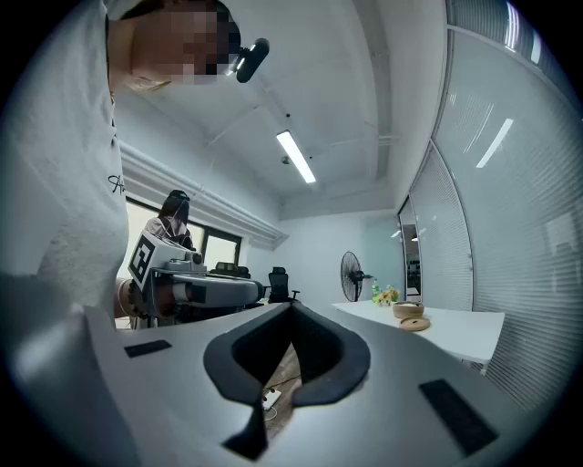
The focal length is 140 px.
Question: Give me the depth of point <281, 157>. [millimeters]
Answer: 2718 millimeters

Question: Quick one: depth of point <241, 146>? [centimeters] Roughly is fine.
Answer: 239 centimeters

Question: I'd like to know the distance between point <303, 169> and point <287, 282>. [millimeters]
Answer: 2495 millimeters

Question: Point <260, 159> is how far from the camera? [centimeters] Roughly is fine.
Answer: 276 centimeters

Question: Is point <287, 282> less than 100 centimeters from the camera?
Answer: no

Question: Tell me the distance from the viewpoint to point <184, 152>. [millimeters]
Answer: 1692 millimeters

